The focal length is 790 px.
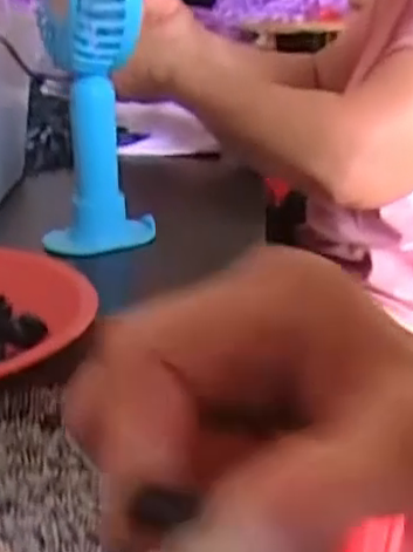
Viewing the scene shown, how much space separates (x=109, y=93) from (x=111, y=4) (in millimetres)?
67

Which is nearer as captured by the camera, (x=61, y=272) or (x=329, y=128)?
(x=61, y=272)

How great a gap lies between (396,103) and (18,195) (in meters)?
0.389

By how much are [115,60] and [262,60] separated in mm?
615

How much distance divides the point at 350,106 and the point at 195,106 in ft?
0.544

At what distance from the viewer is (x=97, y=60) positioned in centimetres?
55.9

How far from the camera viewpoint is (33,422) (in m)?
0.349

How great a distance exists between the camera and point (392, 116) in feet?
2.321

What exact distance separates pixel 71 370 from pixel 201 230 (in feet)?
1.617

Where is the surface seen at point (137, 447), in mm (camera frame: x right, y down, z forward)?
(-15, 37, 167)

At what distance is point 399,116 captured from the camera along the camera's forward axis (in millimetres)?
701

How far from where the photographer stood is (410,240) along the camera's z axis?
2.751ft

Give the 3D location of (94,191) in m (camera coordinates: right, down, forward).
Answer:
(-0.084, -0.063, 0.597)

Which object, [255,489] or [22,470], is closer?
[255,489]

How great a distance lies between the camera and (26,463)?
0.318 metres

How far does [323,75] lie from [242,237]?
43.9 cm

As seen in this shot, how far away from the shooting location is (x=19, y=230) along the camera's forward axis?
2.730 feet

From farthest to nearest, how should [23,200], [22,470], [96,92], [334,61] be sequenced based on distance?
[334,61]
[23,200]
[96,92]
[22,470]

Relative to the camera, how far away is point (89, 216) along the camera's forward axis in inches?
23.33

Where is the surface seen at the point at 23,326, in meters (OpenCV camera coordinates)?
(-0.101, 0.028, 0.431)

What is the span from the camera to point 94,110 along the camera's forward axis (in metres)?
0.580

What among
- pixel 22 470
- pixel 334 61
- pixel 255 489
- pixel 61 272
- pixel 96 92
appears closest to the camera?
pixel 255 489

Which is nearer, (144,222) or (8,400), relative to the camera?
(8,400)
